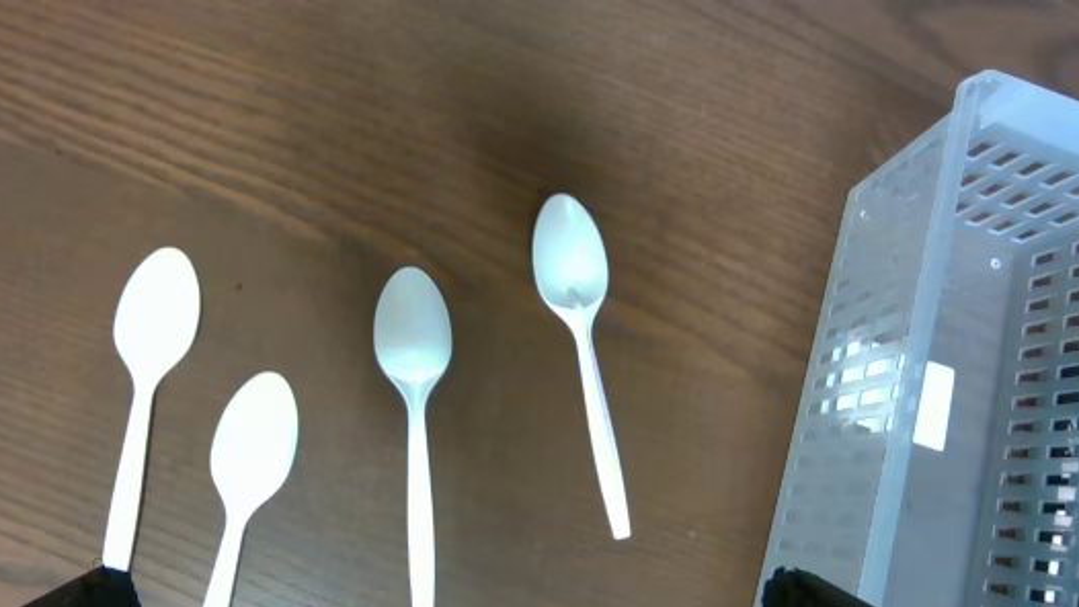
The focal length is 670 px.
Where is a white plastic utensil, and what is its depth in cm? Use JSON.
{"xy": [413, 329], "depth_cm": 32.0}
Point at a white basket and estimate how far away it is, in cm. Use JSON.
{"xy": [938, 499], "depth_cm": 33.5}
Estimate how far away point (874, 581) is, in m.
0.240
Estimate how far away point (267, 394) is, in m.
0.312
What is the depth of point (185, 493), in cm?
30.2
